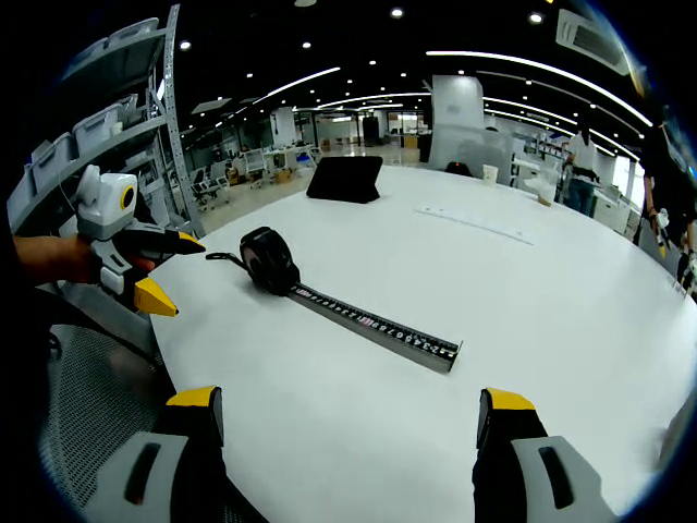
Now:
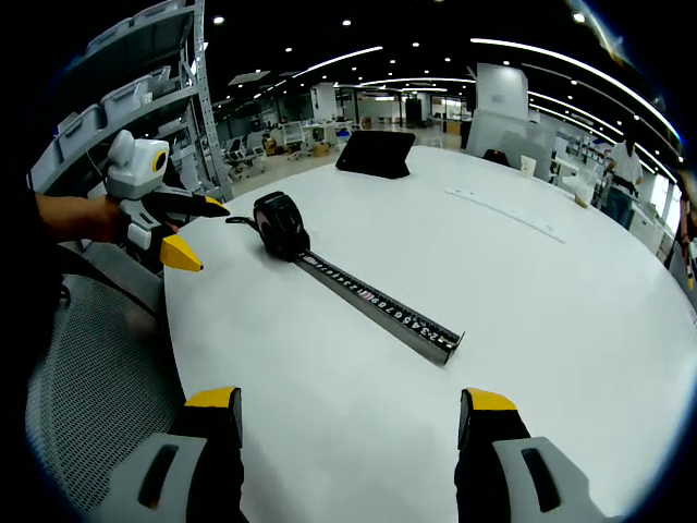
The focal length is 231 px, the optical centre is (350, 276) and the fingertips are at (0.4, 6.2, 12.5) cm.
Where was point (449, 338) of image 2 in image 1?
[449, 348]
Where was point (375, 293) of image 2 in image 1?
[374, 318]
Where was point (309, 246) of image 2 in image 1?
[300, 279]
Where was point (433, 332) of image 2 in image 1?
[434, 346]
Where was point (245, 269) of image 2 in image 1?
[234, 307]
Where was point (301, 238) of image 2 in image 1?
[291, 272]
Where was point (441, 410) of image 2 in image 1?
[449, 416]
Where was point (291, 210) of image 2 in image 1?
[280, 245]
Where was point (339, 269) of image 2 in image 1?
[334, 299]
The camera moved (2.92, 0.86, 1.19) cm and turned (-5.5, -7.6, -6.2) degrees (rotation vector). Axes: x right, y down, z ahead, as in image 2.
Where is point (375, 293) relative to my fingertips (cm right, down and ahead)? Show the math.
Same point in image 1: (374, 318)
Lens distortion: small
With the camera's turn undone = (374, 318) rotated by (5.5, 7.6, 6.2) degrees = (401, 300)
Disparity in x = 401 - 375 = 26 px
Pixels from centre = 401 - 350 = 51 px
Depth = (focal length * move right - pixels from centre * move ahead) / disparity = (231 * 2.92 - 51 * 1.19) / 26 = (674.52 - 60.69) / 26 = 613.83 / 26 = 23.6 cm
Right of the camera = (x - centre x) * depth / focal length = (375 - 350) * 23.6 / 231 = 2.6 cm
Down from the camera = (y - centre y) * depth / focal length = (293 - 276) * 23.6 / 231 = 1.7 cm
Offset = (right, down, depth) - fingertips = (2.6, 1.7, 23.6) - (0.4, 6.2, 12.5) = (2.2, -4.5, 11.1) cm
Would closing now pinch that exact spot? no
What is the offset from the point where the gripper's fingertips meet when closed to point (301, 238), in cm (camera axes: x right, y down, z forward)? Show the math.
Same point in image 1: (291, 272)
Lens distortion: small
With the camera's turn undone = (291, 272) rotated by (5.5, 7.6, 6.2) degrees = (324, 245)
Disparity in x = 324 - 301 = 23 px
Pixels from centre = 324 - 350 = -26 px
Depth = (focal length * move right - pixels from centre * move ahead) / disparity = (231 * 2.92 - (-26) * 1.19) / 23 = (674.52 - (-30.94)) / 23 = 705.46 / 23 = 30.7 cm
Right of the camera ~ -6.8 cm
Down from the camera ~ -5.3 cm
Offset = (right, down, depth) - fingertips = (-6.8, -5.3, 30.7) - (0.4, 6.2, 12.5) = (-7.2, -11.5, 18.2) cm
Would closing now pinch that exact spot? no
